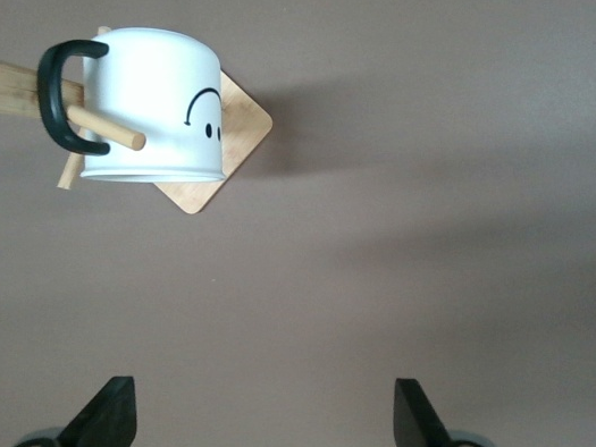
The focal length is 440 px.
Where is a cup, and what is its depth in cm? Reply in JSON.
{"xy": [151, 81], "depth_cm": 25.6}
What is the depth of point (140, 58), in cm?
25.4
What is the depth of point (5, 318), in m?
0.620
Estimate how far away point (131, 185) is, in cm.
57.1
